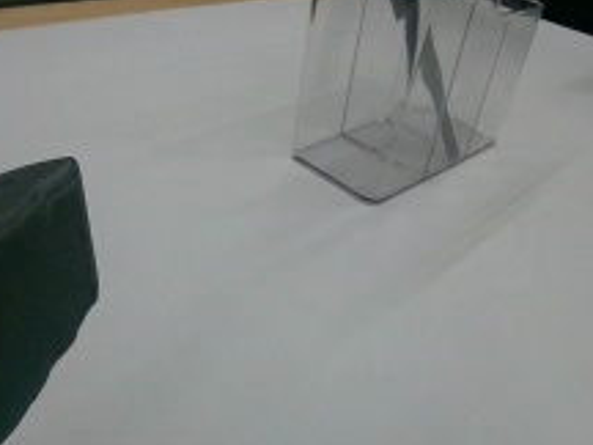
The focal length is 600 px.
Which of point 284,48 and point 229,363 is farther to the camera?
point 284,48

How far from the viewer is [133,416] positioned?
178 millimetres

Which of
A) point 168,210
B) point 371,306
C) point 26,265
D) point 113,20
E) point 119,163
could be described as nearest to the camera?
point 26,265

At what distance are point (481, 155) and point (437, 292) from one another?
0.140 metres

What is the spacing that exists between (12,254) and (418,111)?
0.225m

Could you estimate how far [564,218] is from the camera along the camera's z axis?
0.990 feet

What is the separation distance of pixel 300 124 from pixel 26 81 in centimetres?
16.7

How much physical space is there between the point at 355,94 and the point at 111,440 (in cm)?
17.5

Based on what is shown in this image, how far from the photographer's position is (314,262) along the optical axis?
0.247 meters

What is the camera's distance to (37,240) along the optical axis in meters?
0.073

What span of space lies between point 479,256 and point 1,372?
22.7 cm

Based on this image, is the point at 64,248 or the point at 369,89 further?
the point at 369,89

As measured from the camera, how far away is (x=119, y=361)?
19.4 centimetres

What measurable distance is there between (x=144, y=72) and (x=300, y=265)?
0.668 feet

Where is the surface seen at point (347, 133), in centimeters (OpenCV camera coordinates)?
(2.5, -4.3, 28.5)

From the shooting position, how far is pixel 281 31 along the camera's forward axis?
0.488m

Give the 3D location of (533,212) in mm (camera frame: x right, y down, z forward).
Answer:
(125, -5, 303)

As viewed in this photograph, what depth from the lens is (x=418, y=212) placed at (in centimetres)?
28.9

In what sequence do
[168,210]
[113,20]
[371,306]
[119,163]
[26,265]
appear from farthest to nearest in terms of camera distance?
1. [113,20]
2. [119,163]
3. [168,210]
4. [371,306]
5. [26,265]

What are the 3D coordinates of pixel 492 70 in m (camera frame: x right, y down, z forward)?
(0.102, -0.080, 0.302)

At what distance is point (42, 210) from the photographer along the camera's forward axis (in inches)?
2.90

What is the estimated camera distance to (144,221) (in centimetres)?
25.7

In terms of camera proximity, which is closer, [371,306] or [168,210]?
[371,306]
